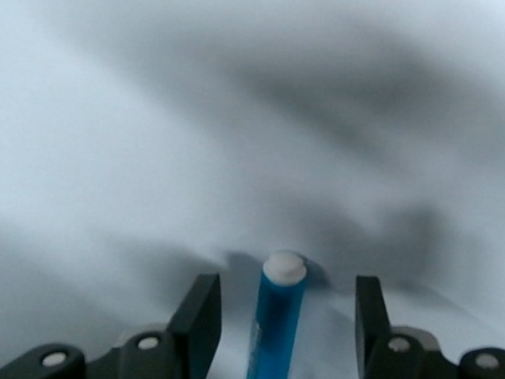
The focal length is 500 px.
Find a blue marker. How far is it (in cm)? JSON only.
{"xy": [282, 289], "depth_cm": 17.0}
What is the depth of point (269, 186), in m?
0.17
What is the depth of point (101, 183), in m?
0.18
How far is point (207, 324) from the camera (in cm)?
14.4
